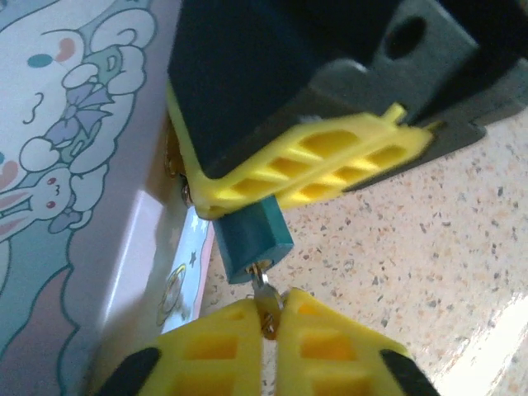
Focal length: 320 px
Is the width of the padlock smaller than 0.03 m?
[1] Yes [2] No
[1] Yes
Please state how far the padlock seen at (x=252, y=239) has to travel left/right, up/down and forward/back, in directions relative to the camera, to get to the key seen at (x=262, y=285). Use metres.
0.003 m to the right, 0.013 m down and 0.002 m forward.
